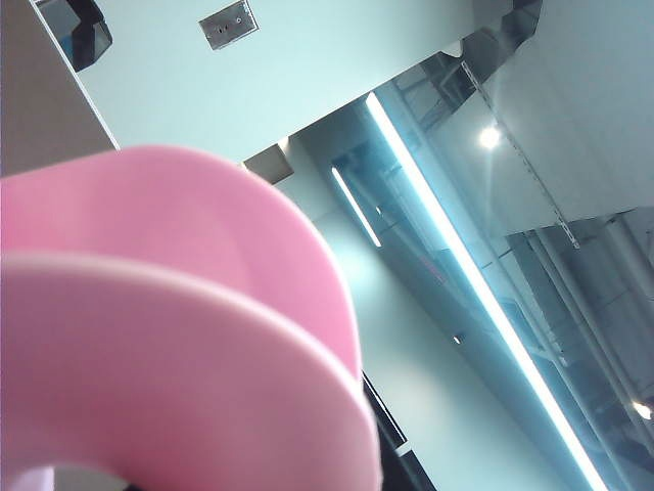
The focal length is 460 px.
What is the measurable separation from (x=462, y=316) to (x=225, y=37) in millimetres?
4131

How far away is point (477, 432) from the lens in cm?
460.5

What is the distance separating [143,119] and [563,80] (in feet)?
7.535

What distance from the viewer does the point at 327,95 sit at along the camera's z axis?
2422 millimetres

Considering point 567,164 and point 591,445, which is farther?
point 591,445

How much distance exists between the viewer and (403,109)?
427.2cm

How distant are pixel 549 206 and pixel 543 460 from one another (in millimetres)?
2615

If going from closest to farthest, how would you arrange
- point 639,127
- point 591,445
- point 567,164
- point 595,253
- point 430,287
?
point 639,127, point 567,164, point 595,253, point 591,445, point 430,287

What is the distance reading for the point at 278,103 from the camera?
233.6 cm

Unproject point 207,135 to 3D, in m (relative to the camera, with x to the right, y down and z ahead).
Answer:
(-0.606, -0.526, 2.260)

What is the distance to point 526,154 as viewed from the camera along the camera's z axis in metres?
3.321

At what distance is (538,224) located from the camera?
3.610 metres

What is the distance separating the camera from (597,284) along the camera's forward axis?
3.769 metres

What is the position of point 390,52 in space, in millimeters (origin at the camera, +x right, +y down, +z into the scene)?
(306, -1009, 2462)

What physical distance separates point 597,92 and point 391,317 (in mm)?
3273

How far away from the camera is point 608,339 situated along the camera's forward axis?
3.939m

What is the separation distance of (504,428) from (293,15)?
4225 millimetres

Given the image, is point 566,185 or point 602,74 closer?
point 602,74

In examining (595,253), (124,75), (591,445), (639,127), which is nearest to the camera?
(124,75)

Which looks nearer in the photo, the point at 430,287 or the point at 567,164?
the point at 567,164

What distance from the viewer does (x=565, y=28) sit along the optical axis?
8.236 ft

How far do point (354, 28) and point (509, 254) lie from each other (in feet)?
9.211

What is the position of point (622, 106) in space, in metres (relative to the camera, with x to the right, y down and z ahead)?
(1.495, -0.707, 2.405)
